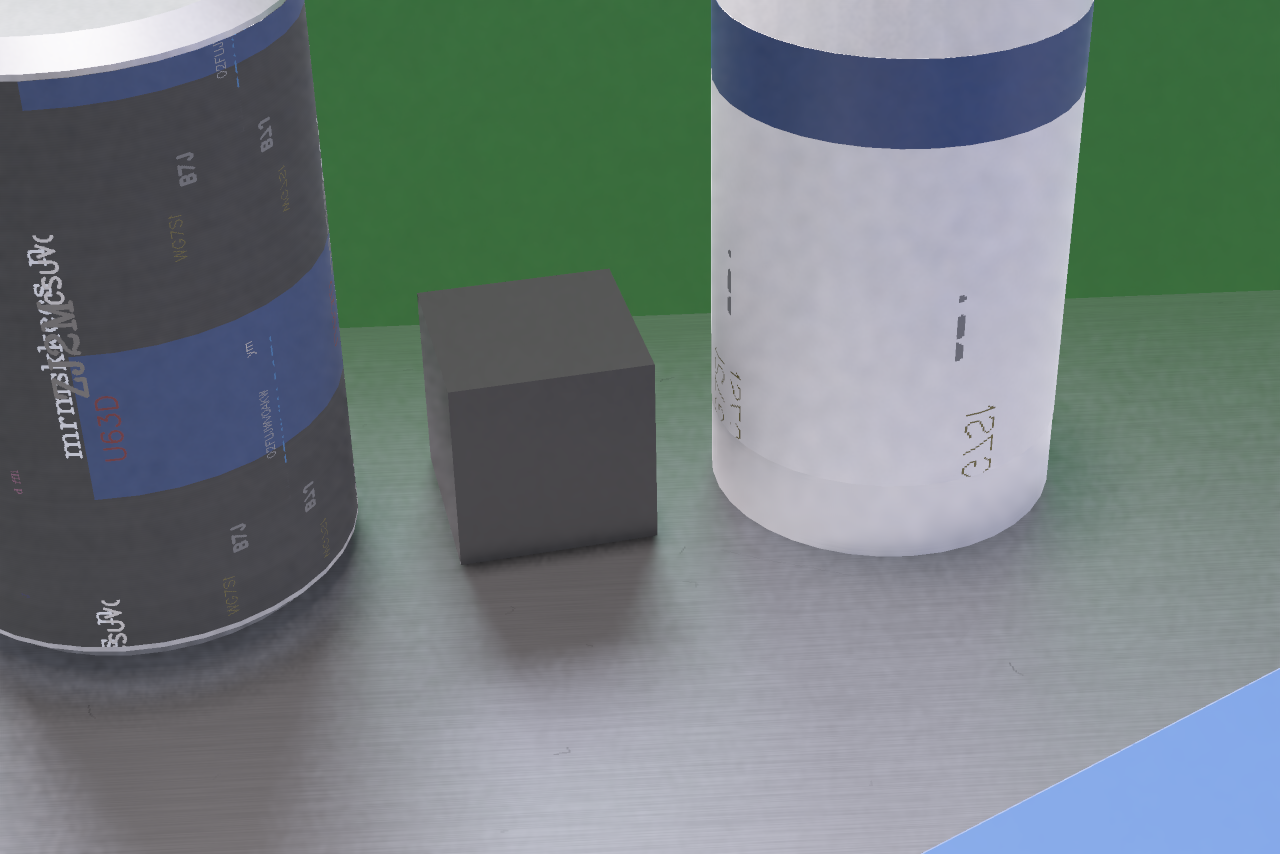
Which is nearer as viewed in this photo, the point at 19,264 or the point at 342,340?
the point at 19,264

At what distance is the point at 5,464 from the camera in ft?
1.11

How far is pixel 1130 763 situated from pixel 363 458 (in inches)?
7.08

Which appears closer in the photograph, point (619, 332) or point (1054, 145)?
point (1054, 145)

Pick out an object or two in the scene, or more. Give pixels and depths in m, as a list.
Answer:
- block (539,415): 0.370 m

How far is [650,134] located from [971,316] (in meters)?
0.39

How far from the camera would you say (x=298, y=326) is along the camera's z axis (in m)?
0.35

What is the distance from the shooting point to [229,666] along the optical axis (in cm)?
36.0

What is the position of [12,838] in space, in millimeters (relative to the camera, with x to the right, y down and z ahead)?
(-94, 62, 326)

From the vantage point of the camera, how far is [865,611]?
369 millimetres

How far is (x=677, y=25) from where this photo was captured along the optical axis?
0.72 meters

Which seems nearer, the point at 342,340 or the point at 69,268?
the point at 69,268

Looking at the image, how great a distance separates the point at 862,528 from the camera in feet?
1.25

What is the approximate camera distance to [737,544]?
0.39 m

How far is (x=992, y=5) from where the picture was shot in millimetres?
329

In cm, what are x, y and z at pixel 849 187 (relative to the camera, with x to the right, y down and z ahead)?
(3.3, -3.8, 34.6)

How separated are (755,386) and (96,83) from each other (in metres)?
0.13

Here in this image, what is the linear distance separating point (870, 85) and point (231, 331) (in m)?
0.11
